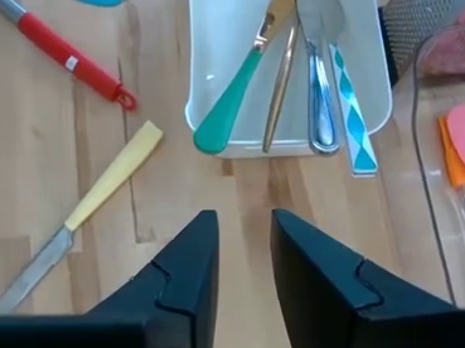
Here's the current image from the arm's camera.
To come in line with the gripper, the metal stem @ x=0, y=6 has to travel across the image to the right.
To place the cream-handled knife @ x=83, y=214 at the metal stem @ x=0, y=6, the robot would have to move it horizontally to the left in the image.
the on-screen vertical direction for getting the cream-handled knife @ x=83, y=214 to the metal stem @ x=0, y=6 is up
